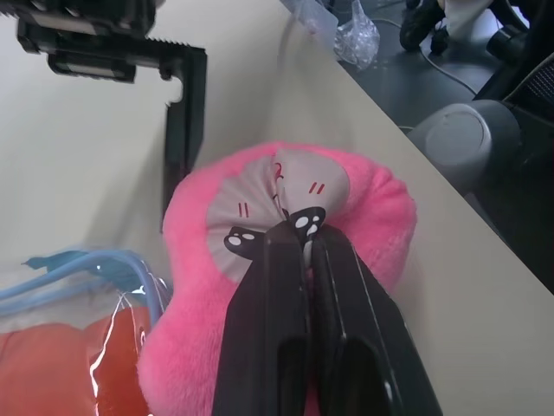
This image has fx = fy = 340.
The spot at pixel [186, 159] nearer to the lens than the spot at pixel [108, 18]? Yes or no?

No.

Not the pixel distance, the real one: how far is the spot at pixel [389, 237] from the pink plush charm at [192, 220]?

6.3 cm.

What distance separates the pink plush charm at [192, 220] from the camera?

11.3 cm.

